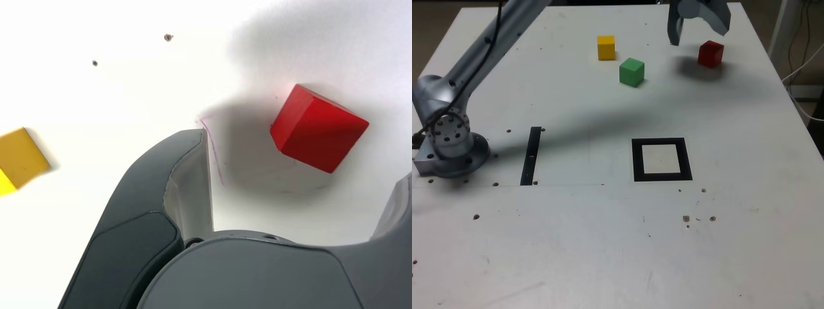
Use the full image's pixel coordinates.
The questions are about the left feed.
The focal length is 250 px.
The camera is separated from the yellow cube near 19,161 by nineteen centimetres.
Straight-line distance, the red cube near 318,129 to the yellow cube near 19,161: twenty-two centimetres.
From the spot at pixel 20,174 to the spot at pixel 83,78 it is nine centimetres.
